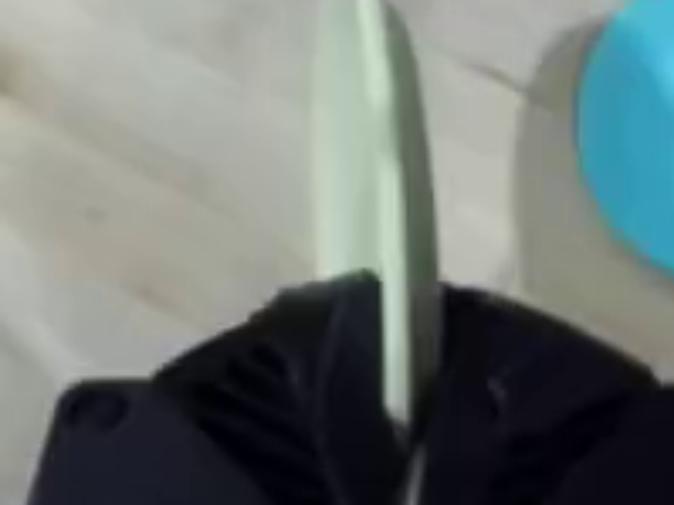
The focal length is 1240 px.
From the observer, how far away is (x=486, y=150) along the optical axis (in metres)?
0.448

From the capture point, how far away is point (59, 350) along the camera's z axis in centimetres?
49.4

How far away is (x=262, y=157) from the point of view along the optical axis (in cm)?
46.9

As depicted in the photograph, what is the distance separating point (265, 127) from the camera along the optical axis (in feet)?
1.533

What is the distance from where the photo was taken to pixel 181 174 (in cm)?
47.7

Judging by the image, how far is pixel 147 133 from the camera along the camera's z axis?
0.479m

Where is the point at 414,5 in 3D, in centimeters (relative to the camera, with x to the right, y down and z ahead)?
(2.9, -9.1, 45.1)

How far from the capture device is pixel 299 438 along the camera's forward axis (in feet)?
0.489

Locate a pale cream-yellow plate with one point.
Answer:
(370, 140)

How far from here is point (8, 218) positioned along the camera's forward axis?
0.496 meters
